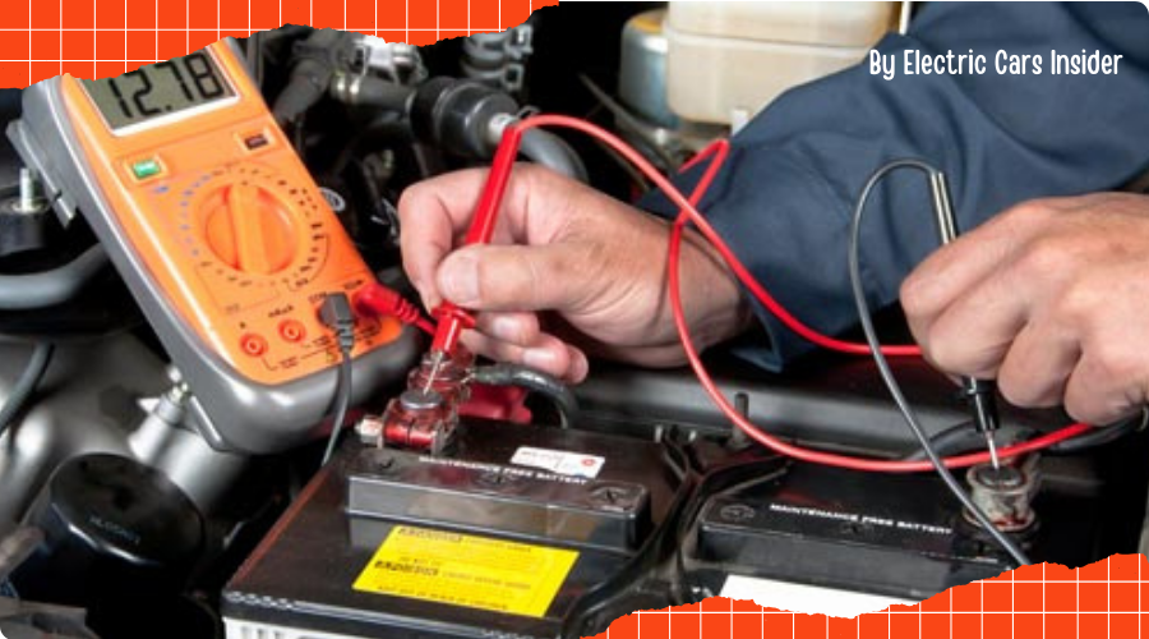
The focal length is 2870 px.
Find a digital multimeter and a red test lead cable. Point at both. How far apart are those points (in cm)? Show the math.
Digital multimeter: pixel (212, 238), depth ≈ 128.8 cm
Red test lead cable: pixel (683, 330), depth ≈ 133.8 cm
Gap across the image ≈ 21.7 cm
Depth gap = 133.8 − 128.8 = 5.0 cm
Total distance = √(gap across the image² + depth gap²) = √(21.7² + 5.0²) = 22.3 cm
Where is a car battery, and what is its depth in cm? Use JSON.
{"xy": [889, 531], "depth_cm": 119.4}
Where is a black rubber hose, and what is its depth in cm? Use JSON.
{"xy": [533, 385], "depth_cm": 129.8}
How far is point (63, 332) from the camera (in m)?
1.288
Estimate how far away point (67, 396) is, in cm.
131.6
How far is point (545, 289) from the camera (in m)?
1.335
